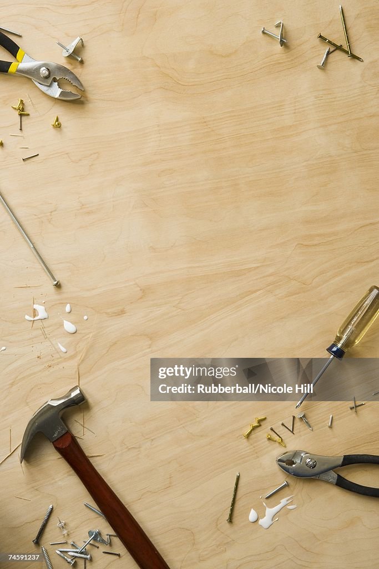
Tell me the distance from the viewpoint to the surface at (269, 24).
94.9 cm.
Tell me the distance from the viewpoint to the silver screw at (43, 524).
92.8 cm.
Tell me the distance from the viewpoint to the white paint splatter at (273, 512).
92.7 cm.
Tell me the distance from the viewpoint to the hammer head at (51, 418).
91.4 cm.
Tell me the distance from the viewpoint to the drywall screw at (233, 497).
92.7 cm.
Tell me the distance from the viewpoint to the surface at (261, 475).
93.1 cm.
